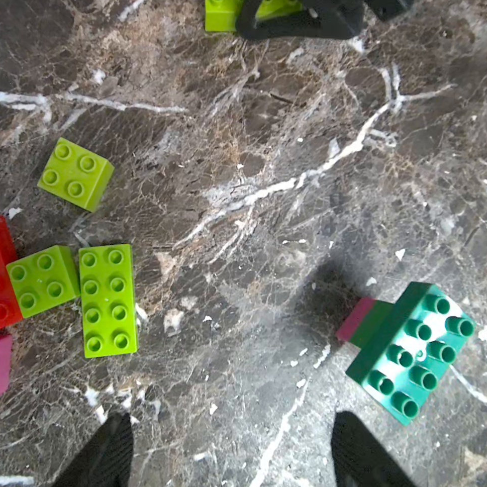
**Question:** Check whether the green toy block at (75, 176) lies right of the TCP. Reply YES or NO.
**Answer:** NO

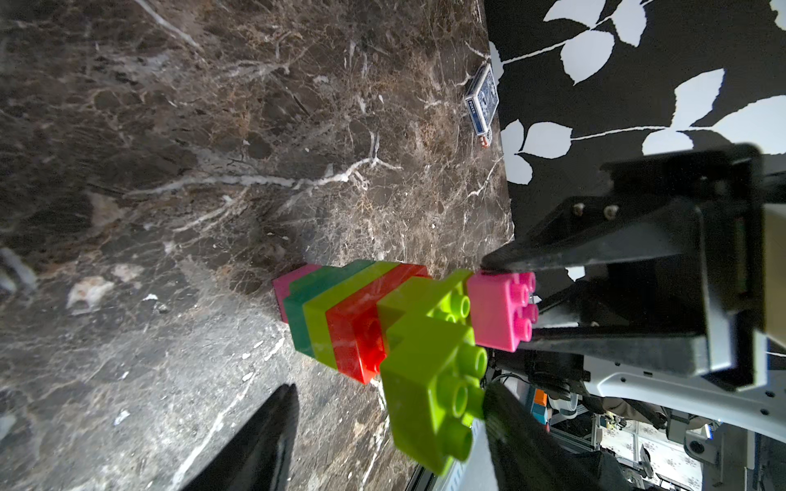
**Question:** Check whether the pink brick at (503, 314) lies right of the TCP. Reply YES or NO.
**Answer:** YES

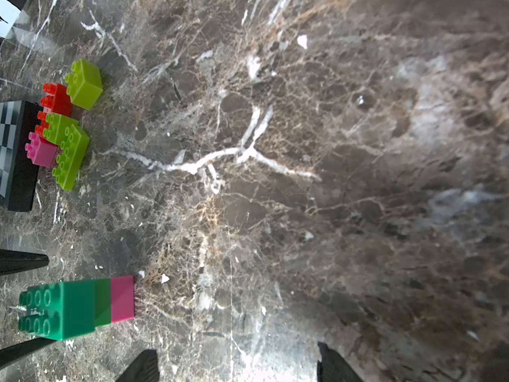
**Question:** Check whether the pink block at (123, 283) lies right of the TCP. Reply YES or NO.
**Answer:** NO

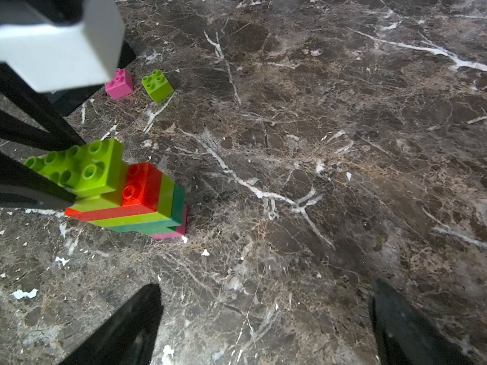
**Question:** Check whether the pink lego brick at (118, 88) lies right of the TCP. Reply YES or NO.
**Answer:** NO

